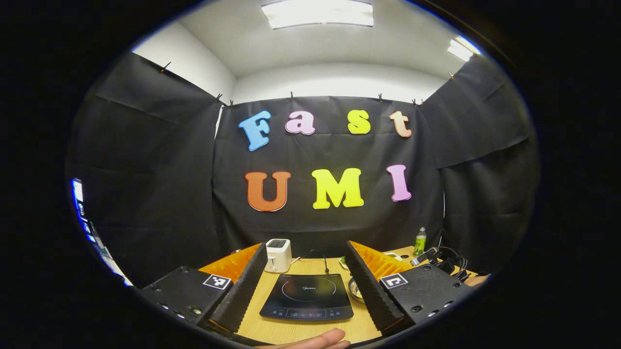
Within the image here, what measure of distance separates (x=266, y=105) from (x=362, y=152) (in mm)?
878

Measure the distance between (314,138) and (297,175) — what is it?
12.41 inches

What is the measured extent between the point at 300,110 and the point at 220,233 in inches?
47.18

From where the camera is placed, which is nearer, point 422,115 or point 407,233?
point 407,233

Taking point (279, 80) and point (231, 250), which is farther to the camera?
point (279, 80)

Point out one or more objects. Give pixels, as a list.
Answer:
- pot (355,289)
- cooktop (307,296)

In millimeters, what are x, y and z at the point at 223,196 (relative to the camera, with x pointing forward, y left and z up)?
(957, 589, -155)

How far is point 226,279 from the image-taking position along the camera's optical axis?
0.063m

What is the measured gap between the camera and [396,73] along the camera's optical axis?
137.0 cm

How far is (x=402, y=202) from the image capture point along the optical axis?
0.912 m

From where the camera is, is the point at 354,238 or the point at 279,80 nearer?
the point at 354,238

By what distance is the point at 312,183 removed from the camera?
99.9 centimetres

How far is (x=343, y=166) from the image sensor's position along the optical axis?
3.363 feet

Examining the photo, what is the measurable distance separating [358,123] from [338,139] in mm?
242

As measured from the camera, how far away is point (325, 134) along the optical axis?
3.500ft

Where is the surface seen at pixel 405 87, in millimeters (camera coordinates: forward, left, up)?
(1307, -1189, 1244)

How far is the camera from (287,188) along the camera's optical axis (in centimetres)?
99.2

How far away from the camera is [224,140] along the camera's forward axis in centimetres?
105.7
